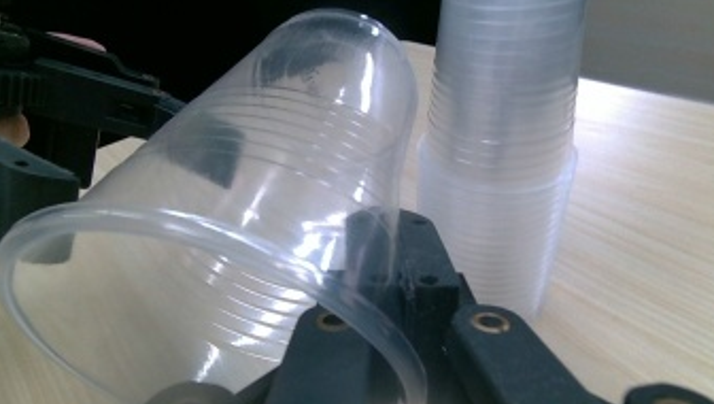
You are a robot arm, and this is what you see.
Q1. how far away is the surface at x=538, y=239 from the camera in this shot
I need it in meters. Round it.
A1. around 0.21 m

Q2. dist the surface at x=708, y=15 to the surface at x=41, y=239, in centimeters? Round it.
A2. around 161 cm

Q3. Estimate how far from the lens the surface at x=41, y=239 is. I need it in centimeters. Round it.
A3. around 9 cm

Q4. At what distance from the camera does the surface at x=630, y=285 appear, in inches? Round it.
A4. around 10 in

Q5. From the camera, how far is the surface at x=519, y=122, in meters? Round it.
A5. around 0.18 m

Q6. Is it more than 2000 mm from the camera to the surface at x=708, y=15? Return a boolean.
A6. false

